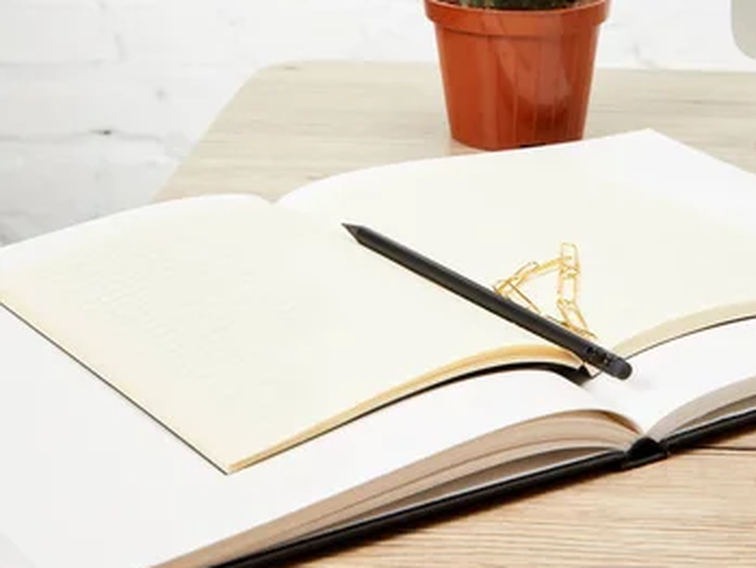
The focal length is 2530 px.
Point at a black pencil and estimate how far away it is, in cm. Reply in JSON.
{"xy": [492, 302], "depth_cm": 116.7}
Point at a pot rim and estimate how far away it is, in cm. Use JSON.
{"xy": [512, 18], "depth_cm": 145.7}
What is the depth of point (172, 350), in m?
1.122
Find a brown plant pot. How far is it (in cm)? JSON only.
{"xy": [516, 66], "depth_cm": 146.7}
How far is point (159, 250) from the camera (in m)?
1.218
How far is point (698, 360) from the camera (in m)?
1.139
